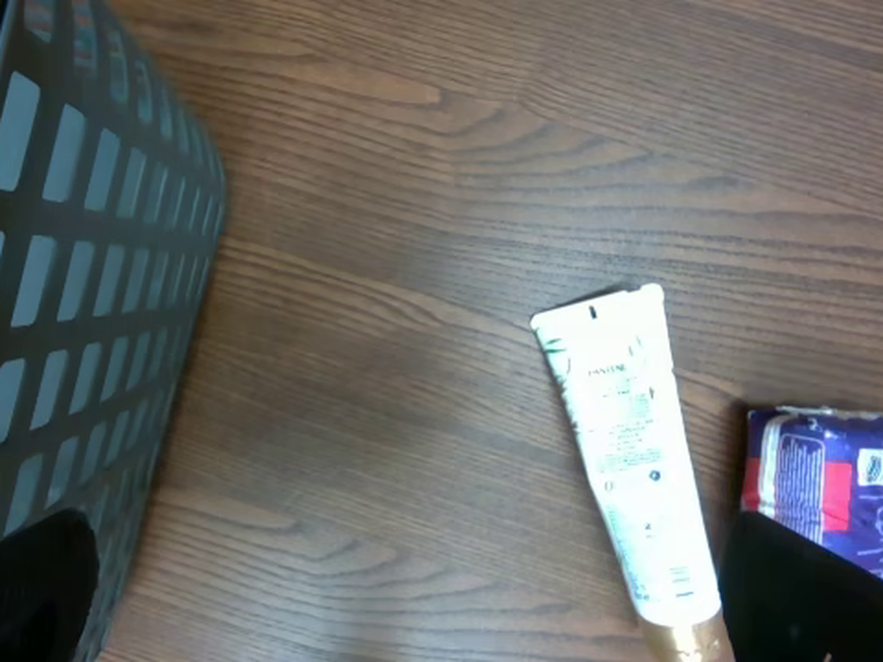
20 centimeters forward along the gripper axis — would that still leave it short of the grey plastic grid-walled basket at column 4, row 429? Answer yes or no. No.
Quick one: lateral offset from the jaws to the grey plastic grid-walled basket? (Unit: centimeters) Just the number. Use signs: + is right. -11
